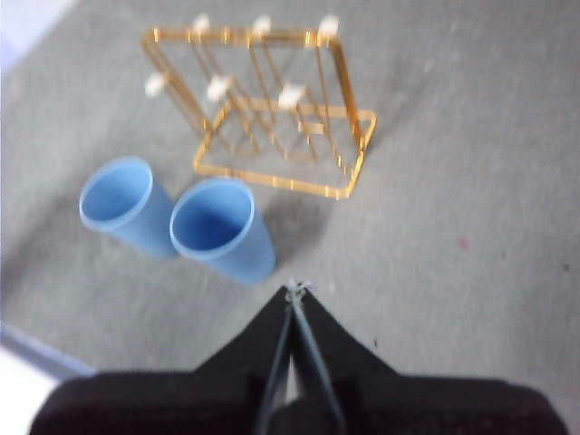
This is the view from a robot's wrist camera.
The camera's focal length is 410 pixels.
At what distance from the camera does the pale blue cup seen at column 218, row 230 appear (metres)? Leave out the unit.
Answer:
0.445
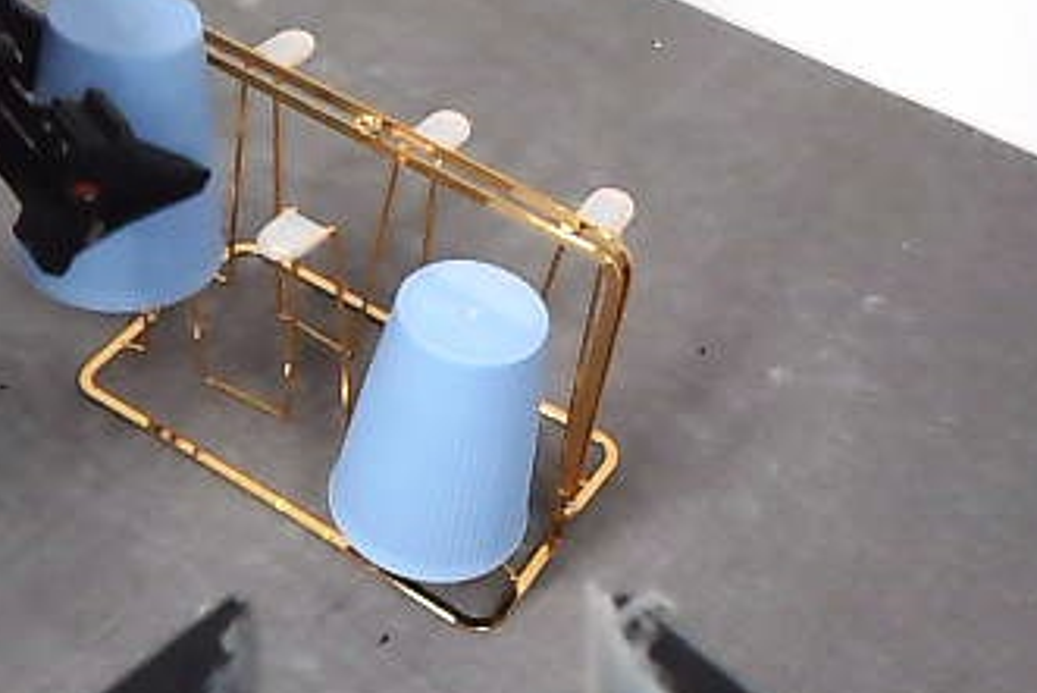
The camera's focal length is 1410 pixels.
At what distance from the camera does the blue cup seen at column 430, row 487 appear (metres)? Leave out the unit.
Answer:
0.517
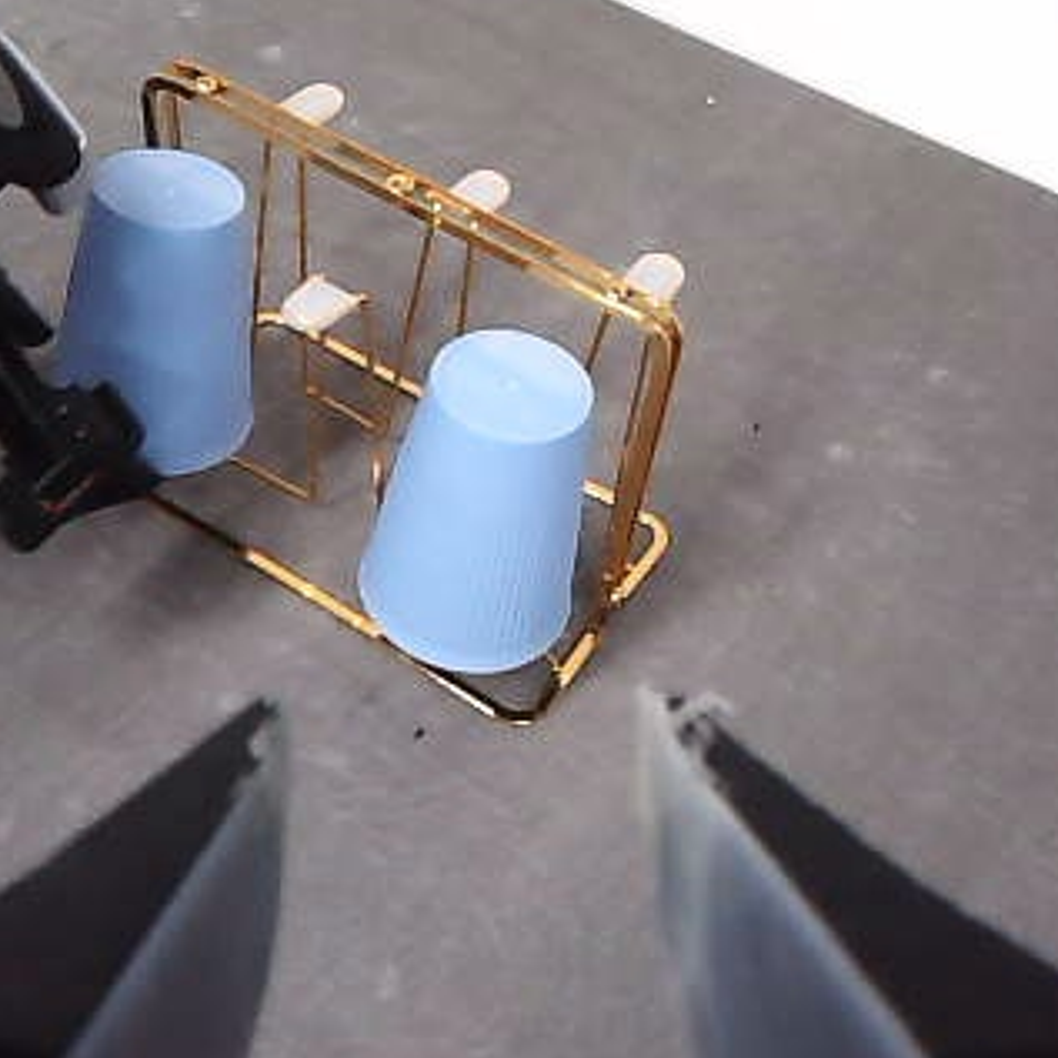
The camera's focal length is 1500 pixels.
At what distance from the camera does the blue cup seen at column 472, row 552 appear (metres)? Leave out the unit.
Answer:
0.510
